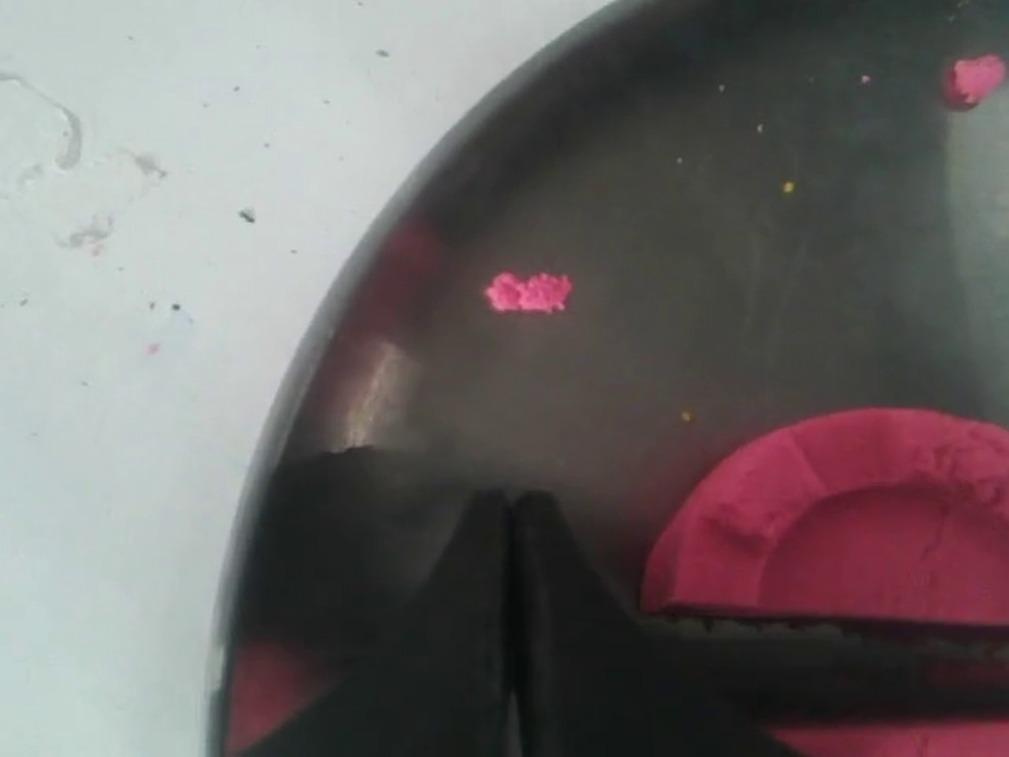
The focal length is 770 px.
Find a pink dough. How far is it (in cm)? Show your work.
Location: (544, 292)
Edge pixels: (486, 291), (568, 294)
Apparent size = sqrt((568 - 486)^2 + (294 - 291)^2) = 82 px
Physical size ≈ 1.4 cm
Distance = focal length * physical size / apparent size = 770 * 1.4 / 82 = 13.1 cm
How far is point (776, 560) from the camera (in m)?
0.118
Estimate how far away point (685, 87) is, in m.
0.141
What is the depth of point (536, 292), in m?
0.134
